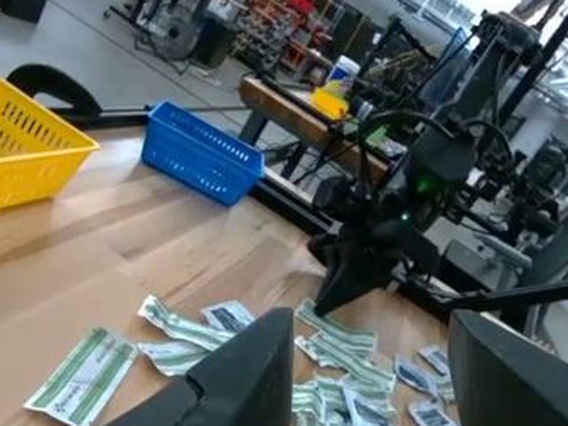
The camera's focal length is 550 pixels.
I'm curious, is the pale green-striped strip packet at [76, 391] wider than 4.5 cm?
nope
Tell me: right or left, which way does the pale green-striped strip packet have to move to be centred across the width of the photo?
right
